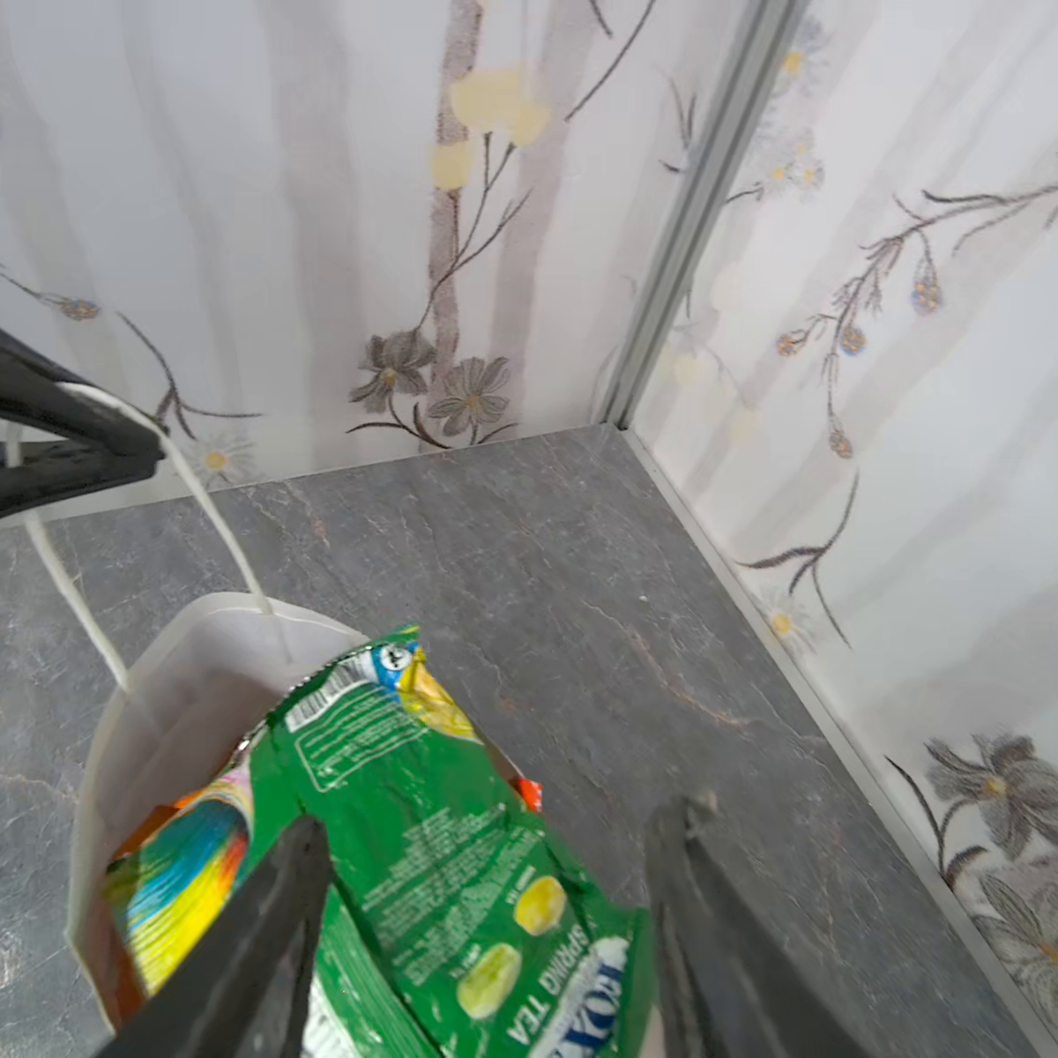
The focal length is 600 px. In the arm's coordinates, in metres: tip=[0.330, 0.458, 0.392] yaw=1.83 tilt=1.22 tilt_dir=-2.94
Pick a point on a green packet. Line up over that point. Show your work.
Green packet: at (480, 953)
Where the gripper would land: (427, 948)
Error right in the picture ≈ 0.014 m
Error up in the picture ≈ -0.001 m
Picture right, in the arm's axes = (cos(yaw), sin(yaw)) = (cos(1.83), sin(1.83)) = (-0.256, 0.967)
Picture up, in the arm's axes = (-sin(yaw), cos(yaw)) = (-0.967, -0.256)
Move = error right · picture right + error up · picture up = 0.014 · (-0.256, 0.967) + (-0.001) · (-0.967, -0.256) = (-0.003, 0.014) m
New position = tip + move = (0.330, 0.458) + (-0.003, 0.014) = (0.327, 0.472) m
Length of the move = √((-0.003)² + 0.014²) = 0.014 m
Already lined up (within 0.02 m)? 0.014 < 0.02, so yes
